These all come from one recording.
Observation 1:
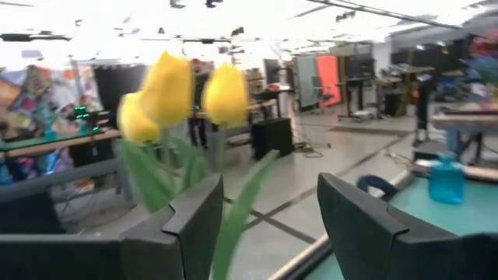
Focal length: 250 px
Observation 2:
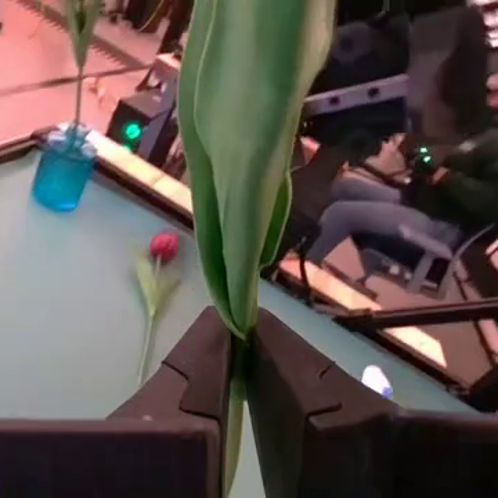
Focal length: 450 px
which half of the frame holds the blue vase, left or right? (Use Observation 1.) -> right
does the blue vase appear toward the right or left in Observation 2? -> left
